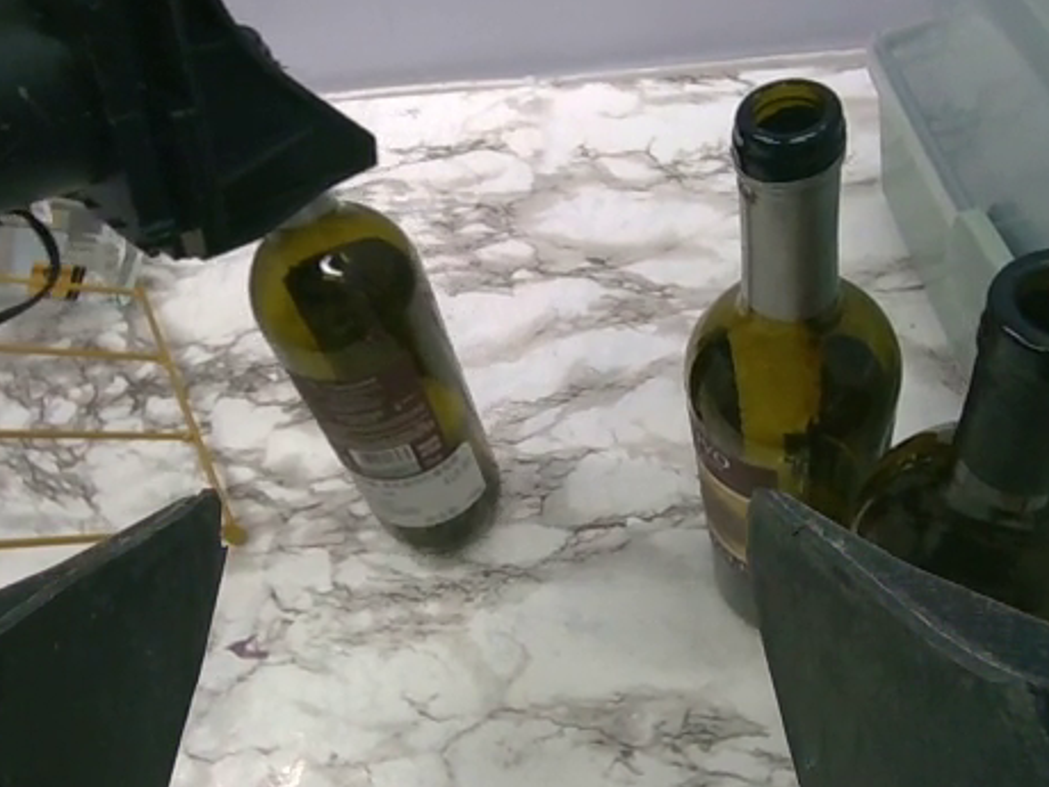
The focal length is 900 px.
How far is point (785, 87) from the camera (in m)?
0.23
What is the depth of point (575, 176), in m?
0.67
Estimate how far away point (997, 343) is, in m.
0.18
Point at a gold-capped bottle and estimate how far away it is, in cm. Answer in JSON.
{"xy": [343, 302], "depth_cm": 34.5}
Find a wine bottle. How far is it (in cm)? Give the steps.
Pixel: (794, 368)
Edges: (687, 351), (899, 351)
Apparent span = 899 - 687 = 212 px
True span ≈ 7.0 cm
Depth = focal length × true span / apparent span = 900 × 7.0 / 212 = 29.7 cm
